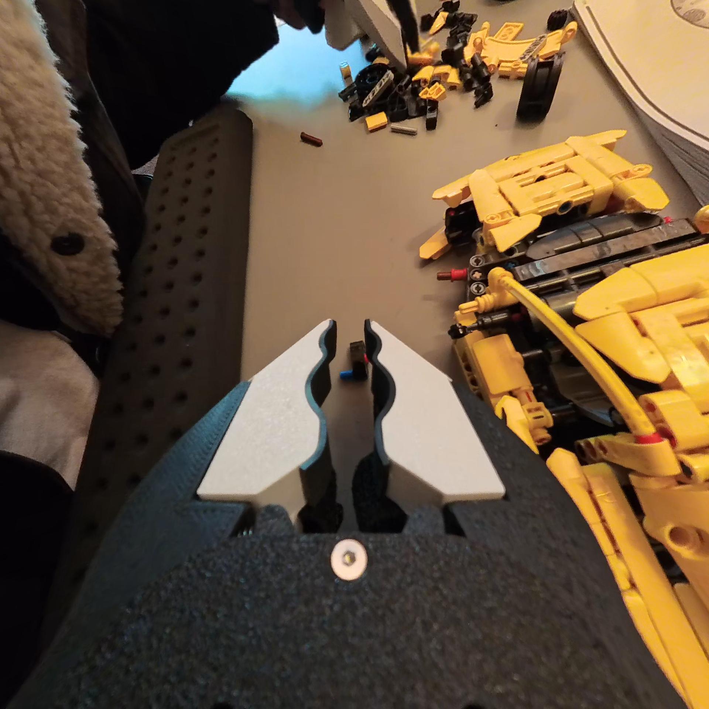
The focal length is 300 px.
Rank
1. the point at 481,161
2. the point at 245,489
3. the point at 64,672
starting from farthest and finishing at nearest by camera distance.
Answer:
1. the point at 481,161
2. the point at 245,489
3. the point at 64,672

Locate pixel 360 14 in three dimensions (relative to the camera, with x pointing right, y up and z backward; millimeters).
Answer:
(4, 259, -226)

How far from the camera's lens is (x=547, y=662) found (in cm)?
3.9

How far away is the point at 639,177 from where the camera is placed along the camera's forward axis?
0.130m

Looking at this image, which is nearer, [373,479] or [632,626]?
[632,626]

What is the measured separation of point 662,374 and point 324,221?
211 mm

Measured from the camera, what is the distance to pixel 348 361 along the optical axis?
7.13 inches

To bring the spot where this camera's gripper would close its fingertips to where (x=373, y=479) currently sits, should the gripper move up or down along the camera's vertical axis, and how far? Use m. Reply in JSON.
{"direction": "down", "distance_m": 0.079}

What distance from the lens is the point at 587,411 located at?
110 millimetres

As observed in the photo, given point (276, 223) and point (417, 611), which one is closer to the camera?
point (417, 611)

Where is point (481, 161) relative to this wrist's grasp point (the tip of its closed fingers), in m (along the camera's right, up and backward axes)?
(0.091, 0.122, -0.059)

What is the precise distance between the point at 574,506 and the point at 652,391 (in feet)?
0.170

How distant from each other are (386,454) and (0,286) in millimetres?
234

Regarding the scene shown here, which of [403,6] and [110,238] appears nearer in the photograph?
[110,238]

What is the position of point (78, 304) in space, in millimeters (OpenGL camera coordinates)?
(-177, 32, -191)

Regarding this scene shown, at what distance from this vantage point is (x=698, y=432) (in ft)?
0.247

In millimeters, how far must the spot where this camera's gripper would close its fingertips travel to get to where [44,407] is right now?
193

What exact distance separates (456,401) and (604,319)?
0.052m

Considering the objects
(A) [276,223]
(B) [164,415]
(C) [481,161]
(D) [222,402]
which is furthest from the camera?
(A) [276,223]

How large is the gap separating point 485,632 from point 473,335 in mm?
107

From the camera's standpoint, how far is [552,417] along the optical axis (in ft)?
0.354

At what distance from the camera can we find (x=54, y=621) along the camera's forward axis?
147mm

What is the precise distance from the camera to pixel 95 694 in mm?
37

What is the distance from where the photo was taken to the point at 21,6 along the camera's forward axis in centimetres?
12.4

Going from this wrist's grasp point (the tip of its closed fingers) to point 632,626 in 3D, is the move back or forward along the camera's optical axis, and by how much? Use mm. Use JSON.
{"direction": "back", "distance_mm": 107}

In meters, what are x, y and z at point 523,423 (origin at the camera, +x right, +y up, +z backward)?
(0.062, -0.025, -0.109)

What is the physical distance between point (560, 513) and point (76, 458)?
0.826 feet
